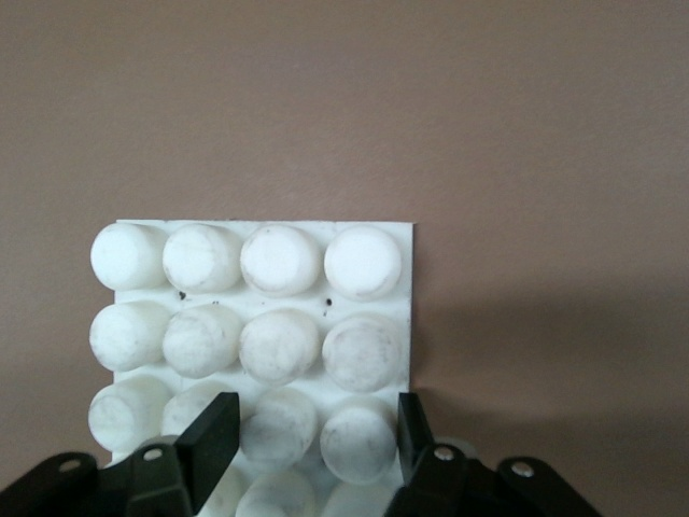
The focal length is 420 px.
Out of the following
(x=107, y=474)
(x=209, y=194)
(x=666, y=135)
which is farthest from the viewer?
(x=209, y=194)

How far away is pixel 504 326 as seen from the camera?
0.156 metres

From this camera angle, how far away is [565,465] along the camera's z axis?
5.99 inches

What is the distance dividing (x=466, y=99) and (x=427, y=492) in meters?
0.135

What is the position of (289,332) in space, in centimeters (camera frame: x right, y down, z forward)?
(-2.2, 2.7, 15.7)

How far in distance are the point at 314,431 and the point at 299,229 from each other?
0.264ft

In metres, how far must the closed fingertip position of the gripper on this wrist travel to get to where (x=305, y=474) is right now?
0.028

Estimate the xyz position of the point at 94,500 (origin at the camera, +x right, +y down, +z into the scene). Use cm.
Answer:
(-6.1, 5.8, 10.0)

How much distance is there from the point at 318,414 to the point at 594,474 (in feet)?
0.343

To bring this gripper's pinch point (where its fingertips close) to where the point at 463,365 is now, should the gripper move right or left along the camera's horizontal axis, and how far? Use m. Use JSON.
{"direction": "right", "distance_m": 0.055}

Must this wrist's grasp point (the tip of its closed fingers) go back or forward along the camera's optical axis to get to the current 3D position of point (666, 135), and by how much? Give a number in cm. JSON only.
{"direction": "back", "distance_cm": 1.8}

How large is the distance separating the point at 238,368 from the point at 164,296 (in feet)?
0.144

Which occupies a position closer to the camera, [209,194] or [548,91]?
[548,91]

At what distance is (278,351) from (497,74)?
13.3 centimetres

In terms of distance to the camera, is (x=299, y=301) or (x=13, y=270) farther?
(x=13, y=270)

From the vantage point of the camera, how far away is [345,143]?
16.8 cm

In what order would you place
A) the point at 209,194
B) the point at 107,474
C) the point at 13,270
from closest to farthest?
the point at 107,474 < the point at 209,194 < the point at 13,270

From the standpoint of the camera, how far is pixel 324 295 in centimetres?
16.6

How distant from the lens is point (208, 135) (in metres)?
0.180

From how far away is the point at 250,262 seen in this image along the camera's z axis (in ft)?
0.511

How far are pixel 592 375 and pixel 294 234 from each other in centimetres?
12.1

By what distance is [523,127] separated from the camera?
155 mm

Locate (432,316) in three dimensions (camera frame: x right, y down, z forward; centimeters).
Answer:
(3.3, 2.2, 16.2)

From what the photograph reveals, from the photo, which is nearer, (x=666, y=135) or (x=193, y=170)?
(x=666, y=135)

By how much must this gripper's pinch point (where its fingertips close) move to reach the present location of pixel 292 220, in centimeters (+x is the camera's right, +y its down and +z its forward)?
(-1.2, -7.6, 0.8)

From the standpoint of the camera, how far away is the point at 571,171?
15.2 centimetres

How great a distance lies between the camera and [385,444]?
0.499ft
